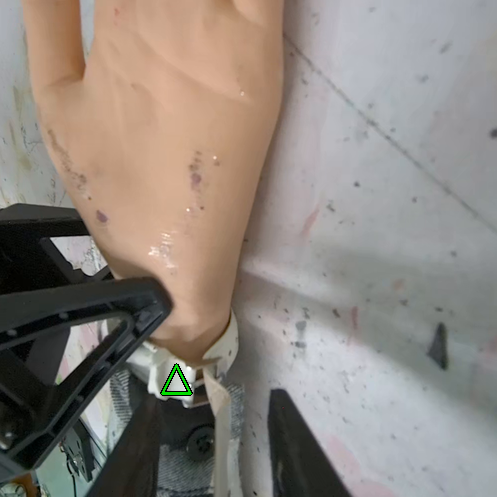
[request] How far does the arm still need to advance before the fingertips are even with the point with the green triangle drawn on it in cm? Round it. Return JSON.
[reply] {"result_cm": 3}
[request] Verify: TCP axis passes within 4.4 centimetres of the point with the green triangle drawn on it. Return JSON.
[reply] {"result": true}
